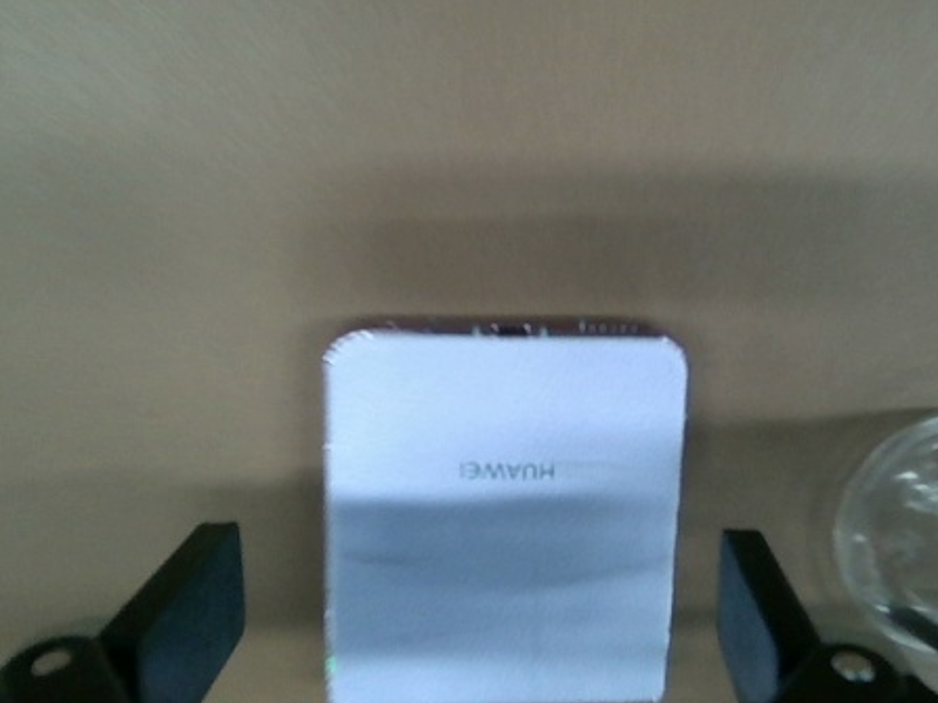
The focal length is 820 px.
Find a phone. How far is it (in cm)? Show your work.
Pixel: (502, 454)
Endpoints: (325, 515), (675, 512)
Apparent size = sqrt((675 - 325)**2 + (515 - 512)**2) = 350 px
Physical size ~ 7.8 cm
Distance = focal length * physical size / apparent size = 820 * 7.8 / 350 = 18.3 cm
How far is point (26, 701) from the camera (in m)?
0.098
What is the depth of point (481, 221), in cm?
18.5
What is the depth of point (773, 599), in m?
0.121
